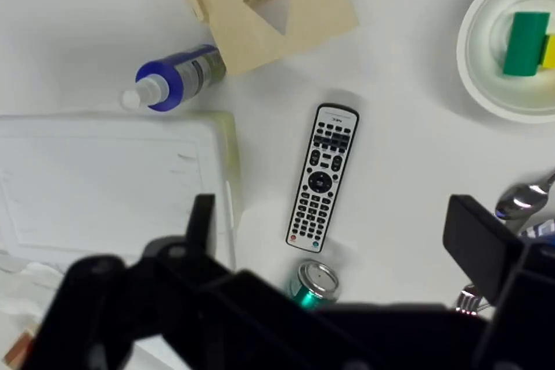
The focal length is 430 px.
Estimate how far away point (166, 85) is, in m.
0.406
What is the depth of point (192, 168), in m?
0.456
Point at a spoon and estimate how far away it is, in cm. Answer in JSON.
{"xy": [523, 200], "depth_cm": 49.9}
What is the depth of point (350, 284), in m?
0.608
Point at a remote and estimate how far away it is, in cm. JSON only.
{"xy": [337, 119], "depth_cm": 50.5}
